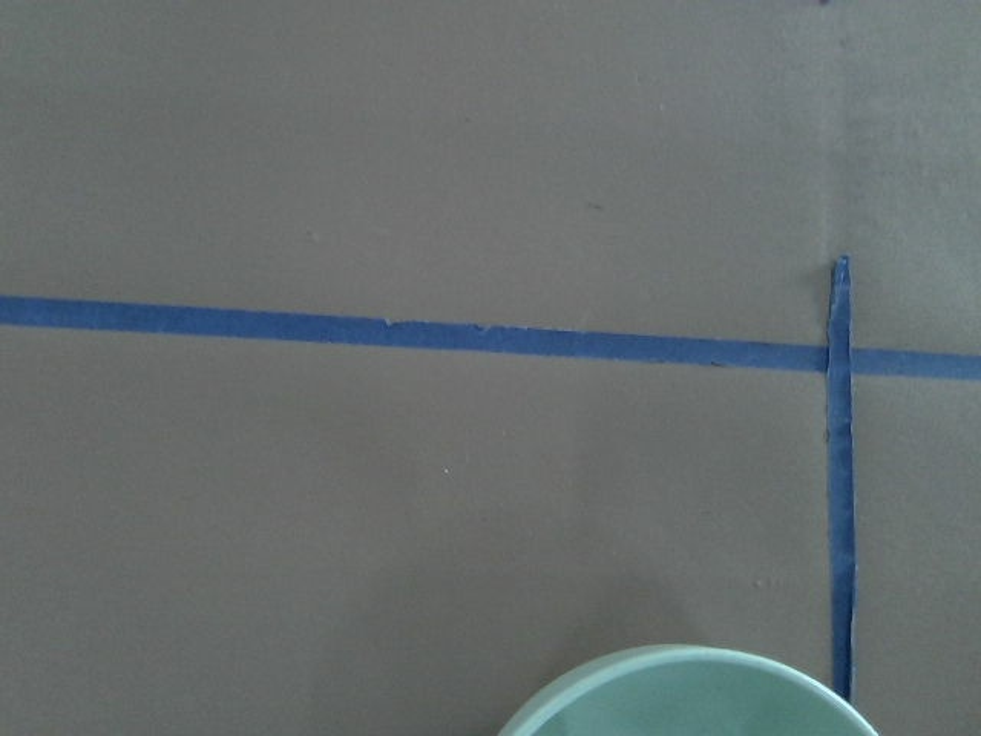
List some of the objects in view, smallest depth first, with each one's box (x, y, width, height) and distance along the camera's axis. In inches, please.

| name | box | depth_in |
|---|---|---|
| blue tape strip | [0, 296, 826, 75] | 9.3 |
| blue tape strip | [826, 256, 29, 443] | 10.5 |
| blue tape strip | [852, 348, 129, 32] | 10.5 |

